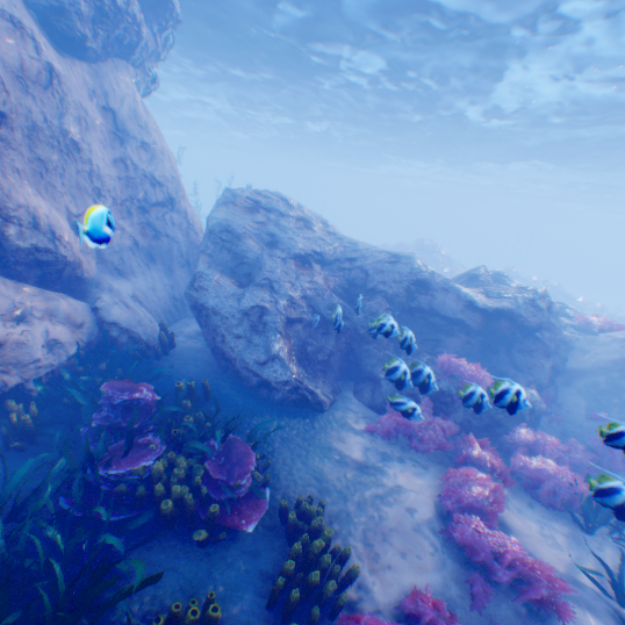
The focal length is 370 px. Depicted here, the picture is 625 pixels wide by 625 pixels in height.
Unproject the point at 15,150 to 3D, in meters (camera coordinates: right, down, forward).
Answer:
(-6.09, -3.34, 7.46)

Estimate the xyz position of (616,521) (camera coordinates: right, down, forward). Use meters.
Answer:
(5.97, 4.08, 7.52)

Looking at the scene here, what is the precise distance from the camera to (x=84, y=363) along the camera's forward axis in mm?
7528

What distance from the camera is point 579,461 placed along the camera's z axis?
9495 mm

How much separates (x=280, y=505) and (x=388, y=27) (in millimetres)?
17126

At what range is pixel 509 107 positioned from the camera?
20.8 m

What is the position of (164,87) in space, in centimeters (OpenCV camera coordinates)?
(-1141, -1736, 2788)

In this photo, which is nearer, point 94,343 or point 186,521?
point 186,521

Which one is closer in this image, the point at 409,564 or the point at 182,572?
the point at 182,572

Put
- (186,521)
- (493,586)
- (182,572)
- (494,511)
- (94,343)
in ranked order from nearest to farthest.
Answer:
(182,572)
(186,521)
(493,586)
(494,511)
(94,343)

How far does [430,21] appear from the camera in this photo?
534 inches

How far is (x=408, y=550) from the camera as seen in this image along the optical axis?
5745 millimetres

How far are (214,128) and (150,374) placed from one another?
40.2 meters

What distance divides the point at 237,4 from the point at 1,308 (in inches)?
583

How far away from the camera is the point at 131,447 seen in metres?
5.53

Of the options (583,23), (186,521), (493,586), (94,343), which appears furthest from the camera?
(583,23)

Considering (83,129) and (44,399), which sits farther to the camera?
(83,129)

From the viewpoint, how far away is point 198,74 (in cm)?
2371

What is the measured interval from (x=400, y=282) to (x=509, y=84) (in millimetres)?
14403

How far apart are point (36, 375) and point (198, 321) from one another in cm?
364

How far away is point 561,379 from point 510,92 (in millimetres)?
15343

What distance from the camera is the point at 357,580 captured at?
5.32 metres

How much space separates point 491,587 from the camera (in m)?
5.51
